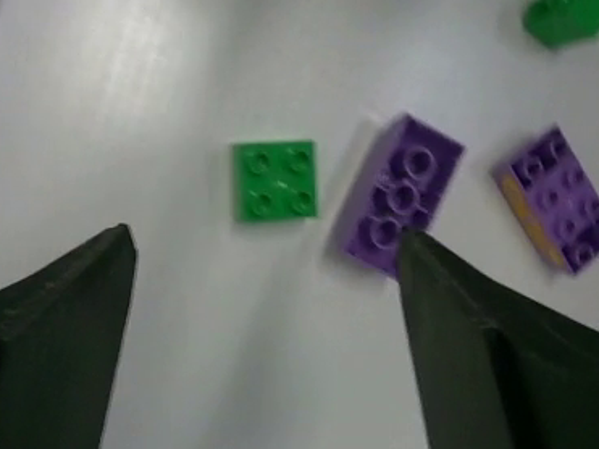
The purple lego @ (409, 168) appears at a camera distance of 10.4 in.
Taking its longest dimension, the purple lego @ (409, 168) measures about 2.5 in.
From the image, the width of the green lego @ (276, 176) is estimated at 1.2 in.
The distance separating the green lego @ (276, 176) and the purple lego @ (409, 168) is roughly 2.2 in.
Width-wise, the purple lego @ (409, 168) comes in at 1.4 in.
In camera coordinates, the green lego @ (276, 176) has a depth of 9.9 in.
